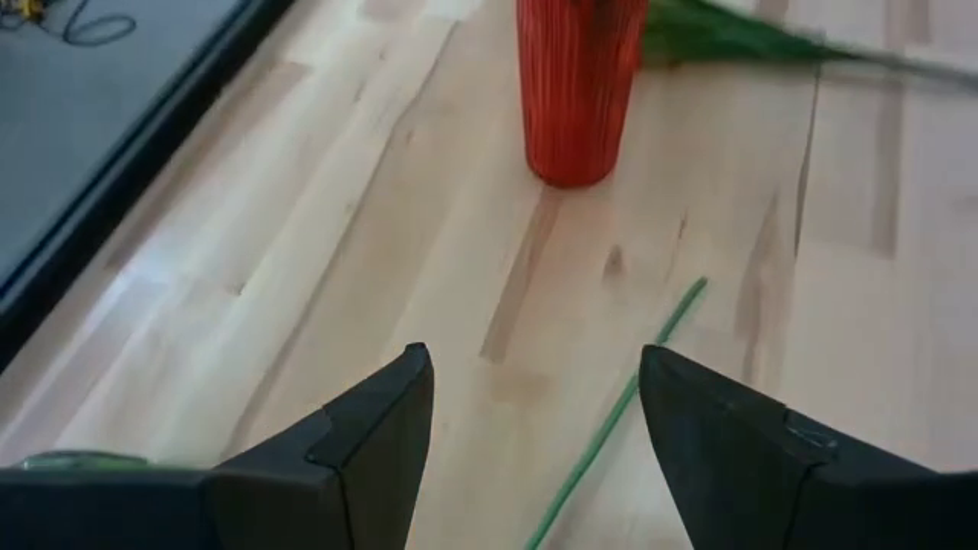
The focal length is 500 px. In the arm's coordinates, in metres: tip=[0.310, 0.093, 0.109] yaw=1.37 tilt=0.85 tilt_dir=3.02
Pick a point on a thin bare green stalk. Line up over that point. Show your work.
Thin bare green stalk: pixel (613, 420)
Spot straight below the gripper: (541, 455)
Offset right in the image: about 0.033 m
Offset up in the image: about 0.014 m
Image right, in the arm's axes = (cos(yaw), sin(yaw)) = (cos(1.37), sin(1.37)) = (0.199, 0.980)
Image up, in the arm's axes = (-sin(yaw), cos(yaw)) = (-0.980, 0.199)
Move = offset right * image right + offset up * image up = 0.033 * (0.199, 0.980) + 0.014 * (-0.980, 0.199) = (-0.007, 0.035) m
Target = tip + move = (0.310, 0.093) + (-0.007, 0.035) = (0.303, 0.128) m
Length of the move = sqrt((-0.007)^2 + 0.035^2) = 0.036 m
Lined up already (within 0.02 m)? 0.036 >= 0.02, so no
